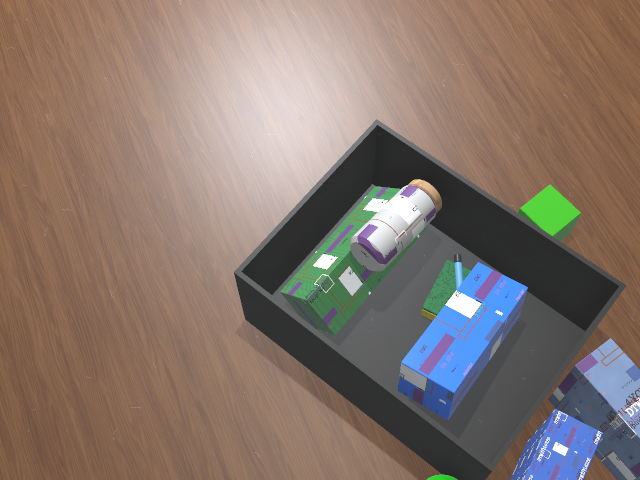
<question>Would you say the box near column 461, row 340 is behind pixel column 426, row 284, depth-wise, from the camera's view?</question>
<answer>Nope</answer>
<question>How far is the block near column 551, row 213 from me, looking through this camera? Tell me briefly.</question>
<answer>129cm.</answer>
<question>Depth of the jar near column 395, row 225 from the viewer? Tell me briefly.</question>
<answer>Estimated at 119cm.</answer>
<question>how far the jar near column 395, row 225 from the box near column 461, row 340
Tell me briefly.</question>
<answer>Straight line: 18cm.</answer>
<question>From this vantage point, how far off is pixel column 372, row 327? Tell me briefly.</question>
<answer>128cm, roughly.</answer>
<question>Checking: how far is pixel column 454, row 162 from my camera right now? Answer in a sentence.</question>
<answer>The camera is 141cm from pixel column 454, row 162.</answer>
<question>70cm — is pixel column 73, row 429 closer than that to the camera?</question>
<answer>Nope</answer>
<question>How far into the scene is pixel column 383, row 186, counting from the camera? Answer in a sentence.</question>
<answer>I'd estimate 137cm.</answer>
